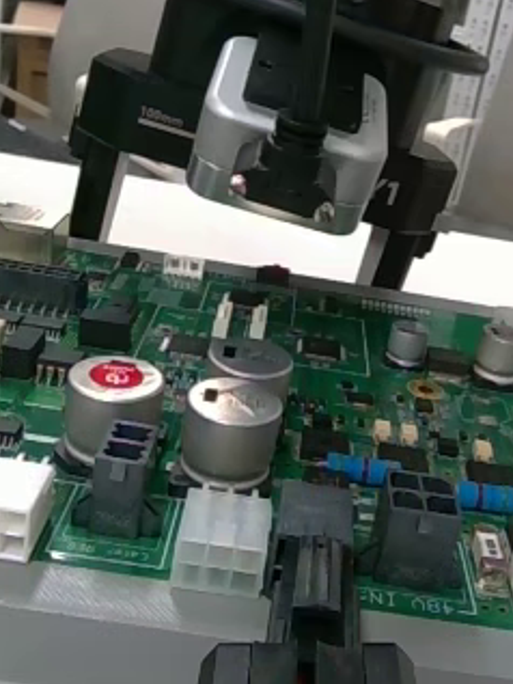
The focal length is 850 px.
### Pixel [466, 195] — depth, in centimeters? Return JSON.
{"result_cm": 173.8}

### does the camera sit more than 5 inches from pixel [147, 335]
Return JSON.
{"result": true}

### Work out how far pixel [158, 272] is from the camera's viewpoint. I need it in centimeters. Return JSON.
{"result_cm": 25.4}

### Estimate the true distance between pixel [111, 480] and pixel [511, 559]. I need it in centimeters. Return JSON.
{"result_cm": 7.0}

